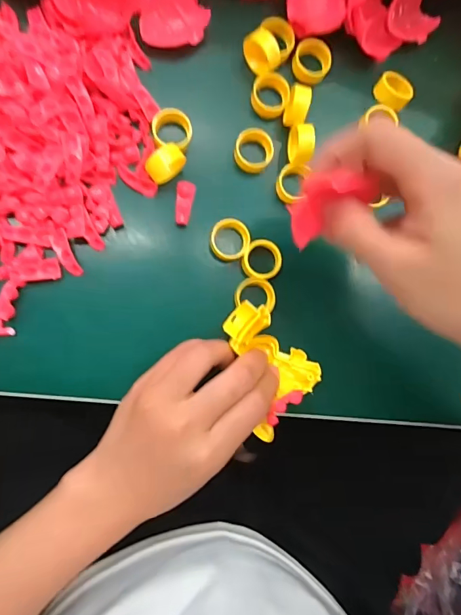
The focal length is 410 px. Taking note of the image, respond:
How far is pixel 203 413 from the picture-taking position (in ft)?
0.709

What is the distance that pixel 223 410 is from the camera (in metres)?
0.218

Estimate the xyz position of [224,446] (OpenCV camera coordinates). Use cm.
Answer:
(-0.3, 7.4, 21.8)

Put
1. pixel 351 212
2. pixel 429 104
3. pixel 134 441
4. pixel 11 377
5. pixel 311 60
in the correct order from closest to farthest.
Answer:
pixel 351 212, pixel 134 441, pixel 11 377, pixel 311 60, pixel 429 104

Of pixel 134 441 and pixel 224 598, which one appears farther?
pixel 224 598

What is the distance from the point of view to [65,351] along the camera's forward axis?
0.262 metres

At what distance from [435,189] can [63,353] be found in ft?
0.751

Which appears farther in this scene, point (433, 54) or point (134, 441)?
point (433, 54)

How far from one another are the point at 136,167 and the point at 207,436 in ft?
0.567

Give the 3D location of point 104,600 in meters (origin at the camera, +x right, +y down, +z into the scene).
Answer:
(-0.094, 0.217, 0.300)

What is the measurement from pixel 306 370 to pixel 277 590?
186 mm

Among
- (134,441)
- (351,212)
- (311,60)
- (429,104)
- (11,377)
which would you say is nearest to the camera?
(351,212)

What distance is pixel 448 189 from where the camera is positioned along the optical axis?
0.169 meters

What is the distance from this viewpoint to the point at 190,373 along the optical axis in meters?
0.227

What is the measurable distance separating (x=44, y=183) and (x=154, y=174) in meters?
0.065

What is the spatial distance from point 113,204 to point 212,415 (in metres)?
0.148

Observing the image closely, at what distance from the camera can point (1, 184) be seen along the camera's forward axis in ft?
0.787

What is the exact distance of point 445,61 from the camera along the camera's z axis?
31.1 cm

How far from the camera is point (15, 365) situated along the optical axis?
25.3 centimetres

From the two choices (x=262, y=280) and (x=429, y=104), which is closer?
(x=262, y=280)

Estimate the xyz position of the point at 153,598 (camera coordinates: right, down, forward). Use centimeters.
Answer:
(-5.7, 21.3, 29.8)

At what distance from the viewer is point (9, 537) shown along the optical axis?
0.249 m

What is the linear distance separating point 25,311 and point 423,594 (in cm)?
56.5
